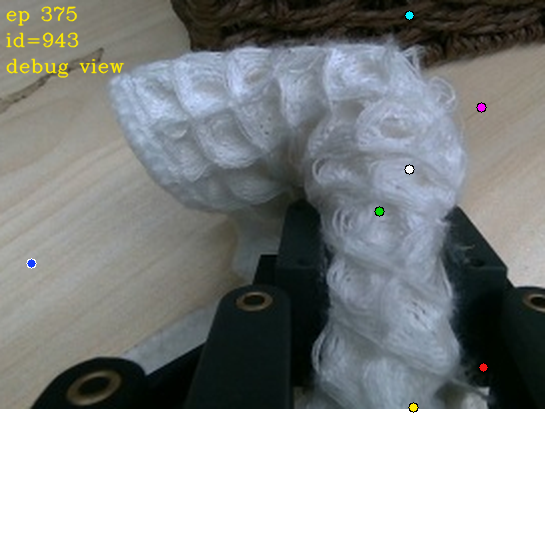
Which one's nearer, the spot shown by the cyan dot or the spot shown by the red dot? the spot shown by the red dot
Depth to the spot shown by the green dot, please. 6.7 centimetres
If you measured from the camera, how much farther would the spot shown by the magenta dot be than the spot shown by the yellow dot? 8.7 centimetres
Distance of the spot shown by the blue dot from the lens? 13.3 centimetres
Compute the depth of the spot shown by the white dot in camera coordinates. 6.8 centimetres
